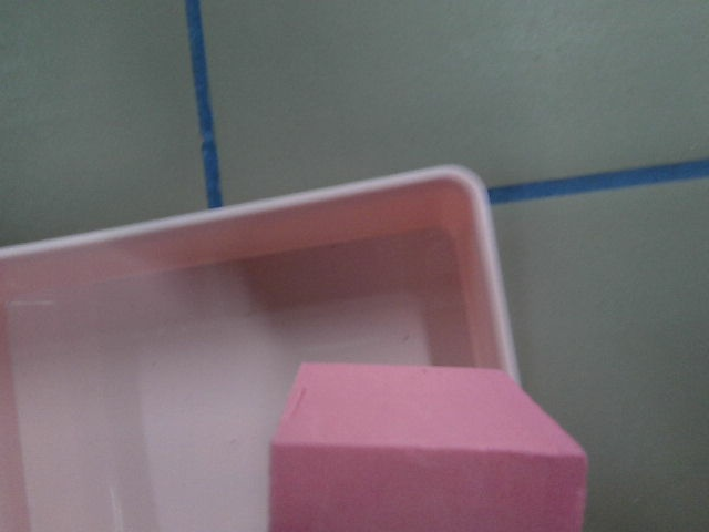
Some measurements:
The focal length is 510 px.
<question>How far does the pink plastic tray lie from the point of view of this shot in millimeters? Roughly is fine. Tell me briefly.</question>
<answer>327 mm from the camera.</answer>
